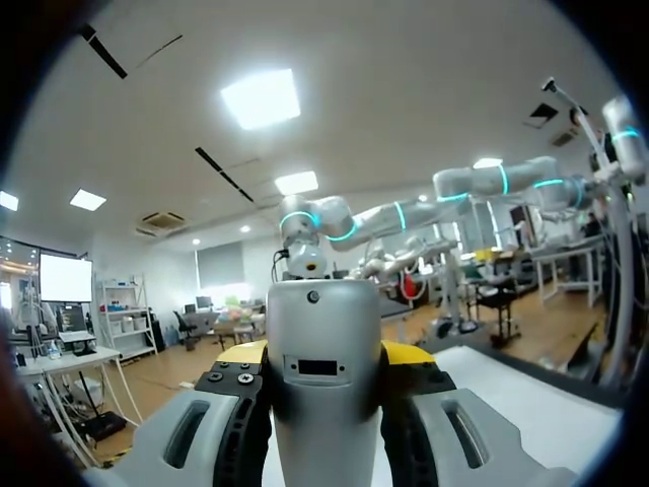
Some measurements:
Could you estimate how far the probe at 325,386 is from the camera, in m? Just the number.
0.07
closer to camera: pixel 349,434 or pixel 358,160?
pixel 349,434
Depth-wise, which is further back, pixel 188,341 or pixel 442,181?
pixel 188,341
How far away does pixel 496,141 sit from the point where this was shot, in m? Just the number.
2.39
depth of pixel 356,160
I need it in m. Just the number.
2.93
distance from camera to pixel 422,158, in m? Just the number.
3.01
